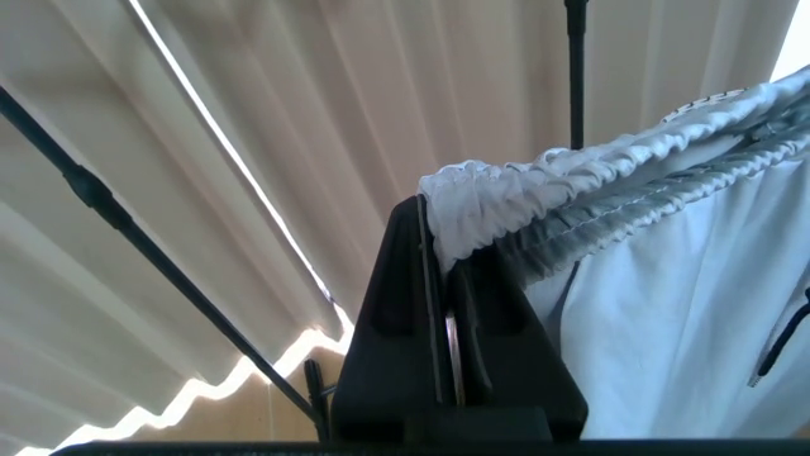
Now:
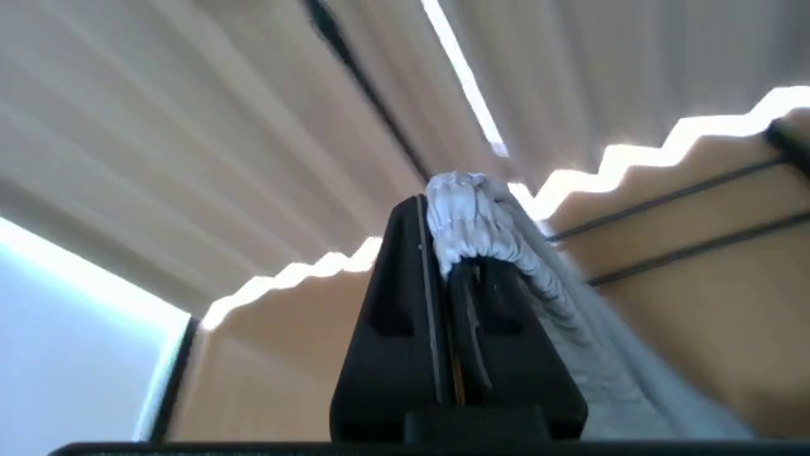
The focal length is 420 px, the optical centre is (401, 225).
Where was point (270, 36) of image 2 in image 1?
[40, 174]
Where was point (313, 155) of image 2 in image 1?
[100, 296]
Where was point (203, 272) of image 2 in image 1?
out of view
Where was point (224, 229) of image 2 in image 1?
out of view
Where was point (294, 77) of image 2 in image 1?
[74, 217]
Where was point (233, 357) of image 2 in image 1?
out of view
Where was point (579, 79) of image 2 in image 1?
[385, 222]
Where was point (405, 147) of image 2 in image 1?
[199, 304]
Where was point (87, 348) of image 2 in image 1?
out of view
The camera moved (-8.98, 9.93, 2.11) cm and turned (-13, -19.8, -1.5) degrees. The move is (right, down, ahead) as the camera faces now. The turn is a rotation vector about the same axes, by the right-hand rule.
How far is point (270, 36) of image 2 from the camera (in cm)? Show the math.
In image 1: (40, 174)
Lens distortion: small
With the camera's turn undone = (40, 174) rotated by (13, 19.8, 1.5) degrees = (232, 86)
Disparity in y = 86 - 36 = 50 px
Pixels from centre = 86 - 225 = -139 px
Depth = (focal length * move down - pixels from centre * move ahead) / disparity = (420 * 9.93 - (-139) * 2.11) / 50 = (4170.6 - (-293.29)) / 50 = 4463.89 / 50 = 89.3 cm
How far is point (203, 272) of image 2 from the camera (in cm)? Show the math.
In image 1: out of view, so can't triangulate
Estimated depth ≈ 157.4 cm
